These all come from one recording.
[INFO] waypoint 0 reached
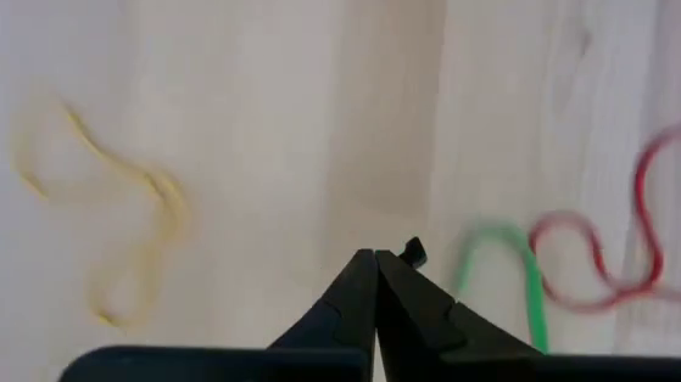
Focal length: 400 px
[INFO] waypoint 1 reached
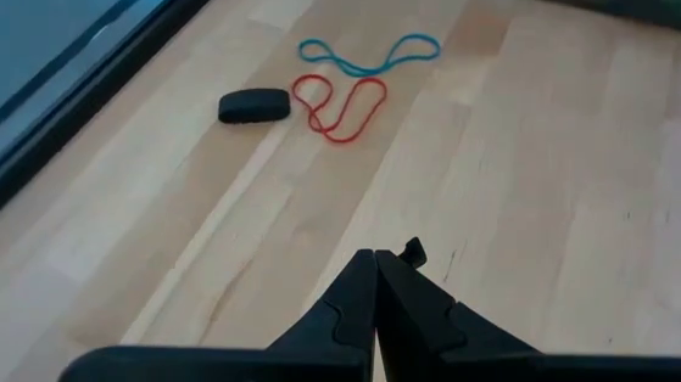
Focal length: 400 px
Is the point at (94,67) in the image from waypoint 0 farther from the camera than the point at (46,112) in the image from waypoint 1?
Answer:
no
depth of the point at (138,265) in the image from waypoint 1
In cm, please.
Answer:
26.3
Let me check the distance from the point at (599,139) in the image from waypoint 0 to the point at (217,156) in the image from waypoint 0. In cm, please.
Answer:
17.6
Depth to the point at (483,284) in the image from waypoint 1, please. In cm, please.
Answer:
25.8
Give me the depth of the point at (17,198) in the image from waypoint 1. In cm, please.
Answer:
28.8
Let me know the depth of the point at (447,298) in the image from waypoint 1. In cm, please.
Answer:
7.6
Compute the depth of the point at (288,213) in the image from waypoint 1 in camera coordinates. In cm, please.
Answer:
28.3
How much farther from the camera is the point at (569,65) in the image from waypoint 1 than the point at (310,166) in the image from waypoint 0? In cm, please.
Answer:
17.5
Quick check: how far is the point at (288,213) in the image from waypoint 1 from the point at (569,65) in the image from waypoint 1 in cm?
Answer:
28.2
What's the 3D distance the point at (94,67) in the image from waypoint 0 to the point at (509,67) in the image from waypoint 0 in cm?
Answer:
19.2
